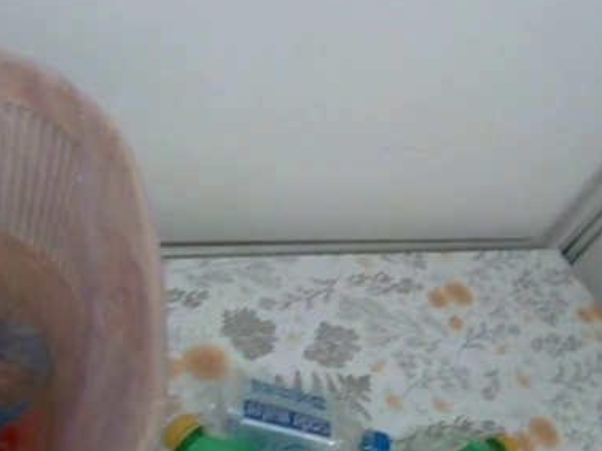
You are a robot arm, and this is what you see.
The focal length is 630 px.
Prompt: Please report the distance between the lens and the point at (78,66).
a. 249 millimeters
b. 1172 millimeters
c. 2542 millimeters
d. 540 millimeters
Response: d. 540 millimeters

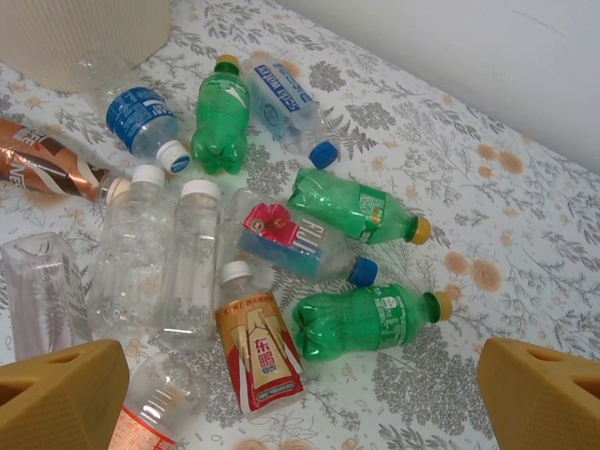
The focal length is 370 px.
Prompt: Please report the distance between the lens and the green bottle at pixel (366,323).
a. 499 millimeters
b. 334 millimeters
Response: b. 334 millimeters

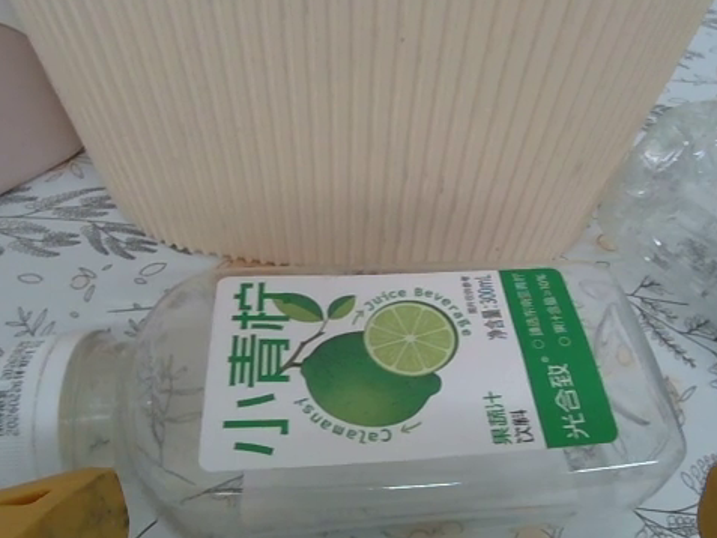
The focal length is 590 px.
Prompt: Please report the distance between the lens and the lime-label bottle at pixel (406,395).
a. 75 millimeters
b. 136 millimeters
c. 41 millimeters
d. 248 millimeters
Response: b. 136 millimeters

